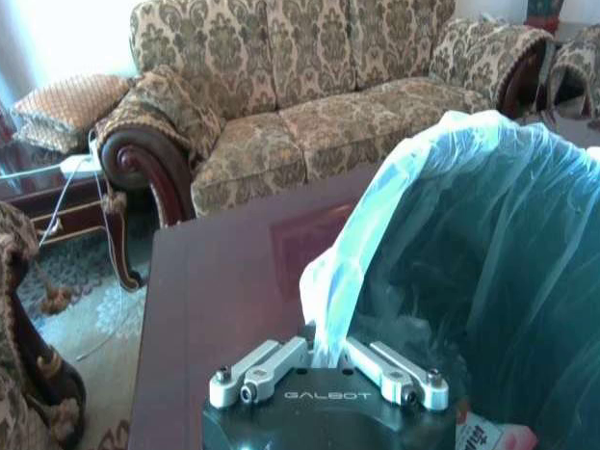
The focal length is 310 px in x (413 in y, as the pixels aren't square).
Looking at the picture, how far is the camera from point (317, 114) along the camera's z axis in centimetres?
172.0

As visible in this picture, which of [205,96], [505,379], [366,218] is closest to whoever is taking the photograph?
[366,218]

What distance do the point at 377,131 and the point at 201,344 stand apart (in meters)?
1.157

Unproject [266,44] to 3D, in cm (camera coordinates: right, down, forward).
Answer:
(-19.8, -79.4, 183.9)

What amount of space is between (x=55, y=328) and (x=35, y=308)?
0.630 feet

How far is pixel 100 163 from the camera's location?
1.282 meters

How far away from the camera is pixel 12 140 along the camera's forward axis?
1.738m

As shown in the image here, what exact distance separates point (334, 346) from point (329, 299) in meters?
0.020

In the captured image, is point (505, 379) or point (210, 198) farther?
point (210, 198)

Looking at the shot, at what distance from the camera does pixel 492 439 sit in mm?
265

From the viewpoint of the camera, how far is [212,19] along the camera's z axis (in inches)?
68.09

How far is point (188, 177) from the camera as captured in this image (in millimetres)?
1412

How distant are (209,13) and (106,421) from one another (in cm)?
155.0

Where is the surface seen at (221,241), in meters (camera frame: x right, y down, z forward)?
(-0.231, 0.036, 0.927)

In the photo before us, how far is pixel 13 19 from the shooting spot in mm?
1722

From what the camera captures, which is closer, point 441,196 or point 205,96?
point 441,196

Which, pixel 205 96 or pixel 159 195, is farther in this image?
pixel 205 96

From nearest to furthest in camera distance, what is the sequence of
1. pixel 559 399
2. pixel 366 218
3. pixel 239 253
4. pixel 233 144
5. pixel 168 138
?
pixel 366 218, pixel 559 399, pixel 239 253, pixel 168 138, pixel 233 144

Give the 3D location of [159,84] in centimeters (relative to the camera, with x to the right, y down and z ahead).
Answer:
(-62.5, -46.9, 138.9)

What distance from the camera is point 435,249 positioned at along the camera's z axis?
27.7cm

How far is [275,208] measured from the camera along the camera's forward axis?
102.3cm

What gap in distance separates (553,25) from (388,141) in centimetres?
190.9

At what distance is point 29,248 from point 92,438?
22.37 inches
